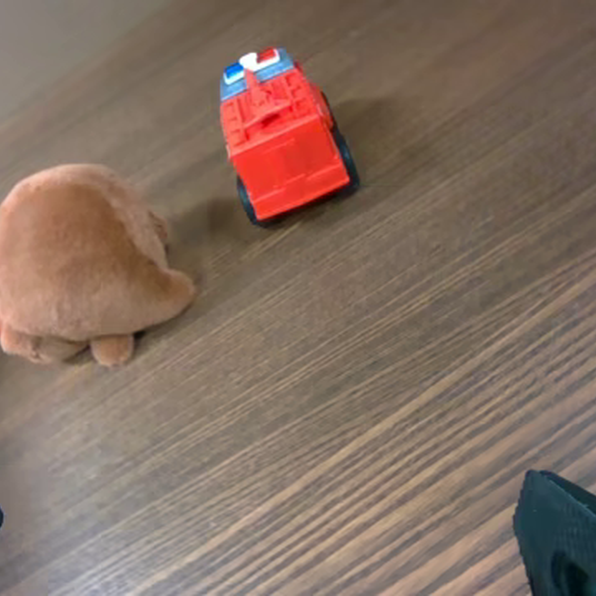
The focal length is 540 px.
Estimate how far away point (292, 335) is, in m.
0.261
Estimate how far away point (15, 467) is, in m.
0.283
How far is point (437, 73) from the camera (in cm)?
33.1
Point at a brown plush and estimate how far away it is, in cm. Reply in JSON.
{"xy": [85, 287], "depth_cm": 25.5}
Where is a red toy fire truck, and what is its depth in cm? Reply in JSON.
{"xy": [287, 148], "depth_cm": 25.0}
